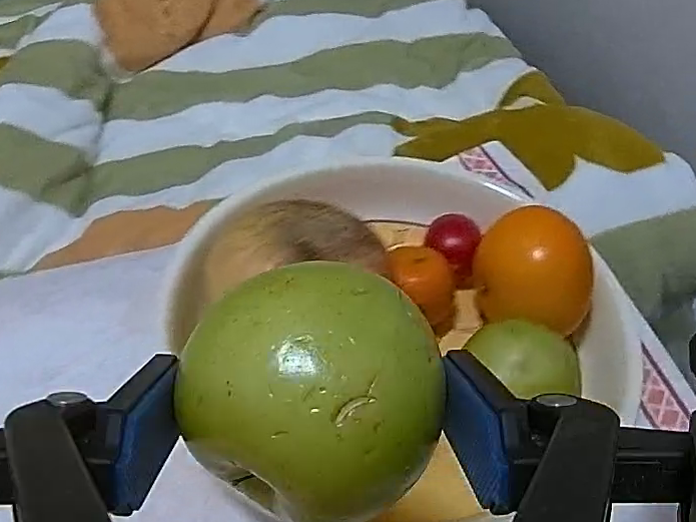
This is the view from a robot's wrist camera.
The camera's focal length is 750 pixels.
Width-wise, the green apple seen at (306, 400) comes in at 4.8 centimetres.
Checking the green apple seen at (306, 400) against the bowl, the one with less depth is the green apple.
